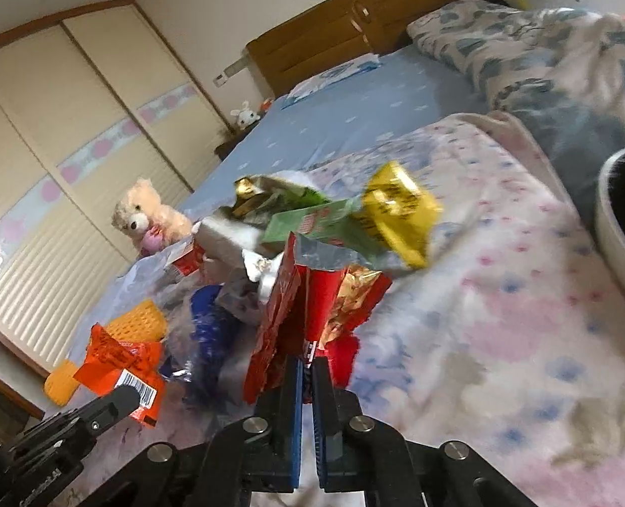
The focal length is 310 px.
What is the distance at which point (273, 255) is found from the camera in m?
0.270

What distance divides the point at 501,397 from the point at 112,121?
7.270 ft

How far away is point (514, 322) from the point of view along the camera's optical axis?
138 mm

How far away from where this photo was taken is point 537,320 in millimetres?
130

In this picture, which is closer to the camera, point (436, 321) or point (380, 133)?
point (436, 321)

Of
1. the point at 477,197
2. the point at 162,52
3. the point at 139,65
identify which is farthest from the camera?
the point at 162,52

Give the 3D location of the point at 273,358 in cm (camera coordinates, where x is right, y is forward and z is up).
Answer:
(-1.6, 12.4, -4.4)

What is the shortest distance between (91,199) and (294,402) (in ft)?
5.959

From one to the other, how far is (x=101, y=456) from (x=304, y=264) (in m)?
0.319

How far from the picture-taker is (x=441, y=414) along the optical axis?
0.406 feet

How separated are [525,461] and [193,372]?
0.206 m

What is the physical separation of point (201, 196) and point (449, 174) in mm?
988

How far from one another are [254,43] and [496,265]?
2.469m

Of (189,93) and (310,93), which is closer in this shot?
(310,93)

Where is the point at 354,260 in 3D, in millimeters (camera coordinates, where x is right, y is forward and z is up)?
(18, 131, -3)

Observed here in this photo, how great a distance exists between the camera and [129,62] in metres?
1.692

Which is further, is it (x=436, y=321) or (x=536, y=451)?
(x=436, y=321)

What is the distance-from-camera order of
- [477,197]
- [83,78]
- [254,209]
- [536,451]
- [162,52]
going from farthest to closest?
[162,52] → [83,78] → [254,209] → [477,197] → [536,451]

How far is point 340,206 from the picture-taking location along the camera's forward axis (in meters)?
0.221

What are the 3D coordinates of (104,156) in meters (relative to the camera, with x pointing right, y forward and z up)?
(-1.240, 1.499, 0.621)

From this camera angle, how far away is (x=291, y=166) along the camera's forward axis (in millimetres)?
814

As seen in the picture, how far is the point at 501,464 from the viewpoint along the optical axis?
0.090 meters

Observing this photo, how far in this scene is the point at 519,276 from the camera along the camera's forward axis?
15.6 centimetres
